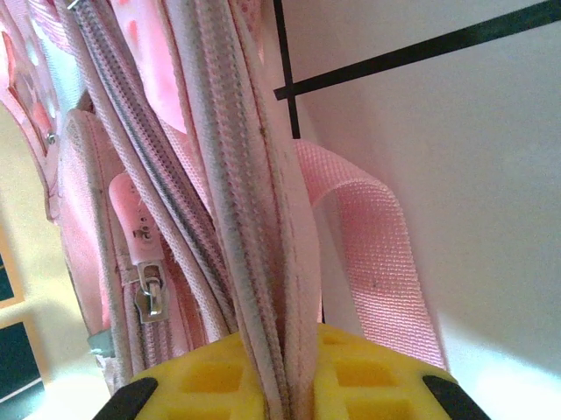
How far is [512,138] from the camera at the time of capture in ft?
0.227

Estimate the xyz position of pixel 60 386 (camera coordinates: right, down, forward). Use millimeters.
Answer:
(-380, 300, 594)

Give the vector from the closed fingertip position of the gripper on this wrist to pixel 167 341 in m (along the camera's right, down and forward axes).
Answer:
(-0.036, 0.004, 0.011)

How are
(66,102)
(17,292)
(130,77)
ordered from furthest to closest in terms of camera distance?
(17,292) → (66,102) → (130,77)

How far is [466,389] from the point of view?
9.2 centimetres

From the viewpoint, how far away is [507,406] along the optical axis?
8.5cm

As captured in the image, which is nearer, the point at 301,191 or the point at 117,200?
the point at 301,191

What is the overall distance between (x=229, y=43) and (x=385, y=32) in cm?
4.2

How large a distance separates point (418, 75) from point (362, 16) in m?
0.022

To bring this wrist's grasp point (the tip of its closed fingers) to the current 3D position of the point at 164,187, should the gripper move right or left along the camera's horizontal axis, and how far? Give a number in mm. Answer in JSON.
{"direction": "left", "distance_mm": 31}

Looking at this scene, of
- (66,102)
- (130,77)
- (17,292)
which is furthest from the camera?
(17,292)

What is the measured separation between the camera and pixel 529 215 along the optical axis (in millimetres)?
70

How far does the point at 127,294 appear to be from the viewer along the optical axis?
10.2 centimetres

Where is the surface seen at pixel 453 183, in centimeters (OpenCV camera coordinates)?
(4.1, -0.7, 8.2)

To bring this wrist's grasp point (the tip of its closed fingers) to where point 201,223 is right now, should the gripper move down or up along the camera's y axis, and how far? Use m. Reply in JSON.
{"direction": "up", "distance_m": 0.032}

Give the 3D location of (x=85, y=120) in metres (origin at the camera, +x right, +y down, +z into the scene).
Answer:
(-0.064, -0.031, 0.112)

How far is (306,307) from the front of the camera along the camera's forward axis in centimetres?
6.8

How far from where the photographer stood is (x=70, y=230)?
7.89 inches

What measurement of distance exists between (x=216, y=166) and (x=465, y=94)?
0.055 meters

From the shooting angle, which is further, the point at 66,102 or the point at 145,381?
the point at 66,102

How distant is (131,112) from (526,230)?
95 millimetres

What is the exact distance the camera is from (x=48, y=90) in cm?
18.8

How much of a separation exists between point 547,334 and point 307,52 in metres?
0.095

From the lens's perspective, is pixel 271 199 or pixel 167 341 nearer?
pixel 271 199

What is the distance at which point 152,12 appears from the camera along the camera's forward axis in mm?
73

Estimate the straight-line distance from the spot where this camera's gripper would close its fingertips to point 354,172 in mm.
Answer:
49

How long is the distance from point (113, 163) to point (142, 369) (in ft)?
0.210
